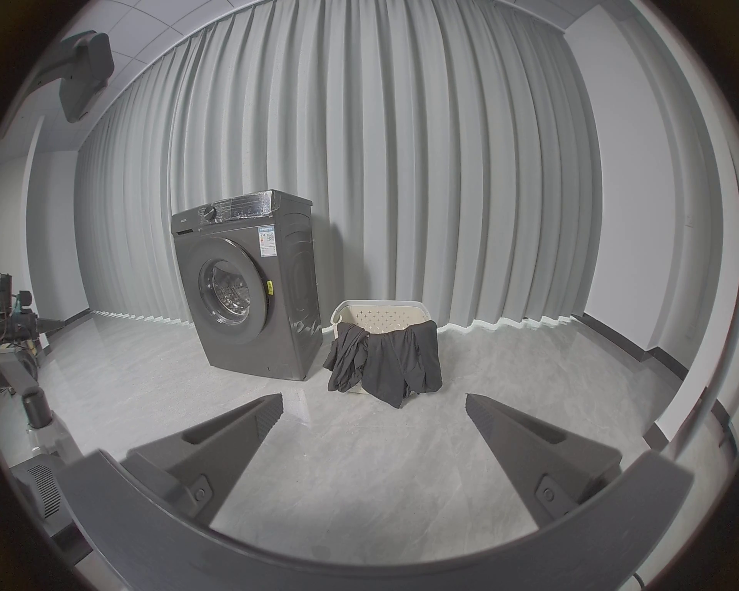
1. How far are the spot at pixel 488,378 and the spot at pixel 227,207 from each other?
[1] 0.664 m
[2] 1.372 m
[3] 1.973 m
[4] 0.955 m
[2]
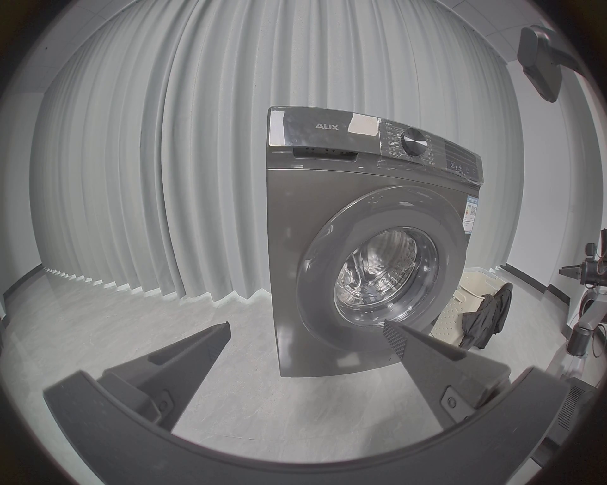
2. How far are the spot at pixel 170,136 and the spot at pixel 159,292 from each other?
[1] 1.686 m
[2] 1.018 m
[2]
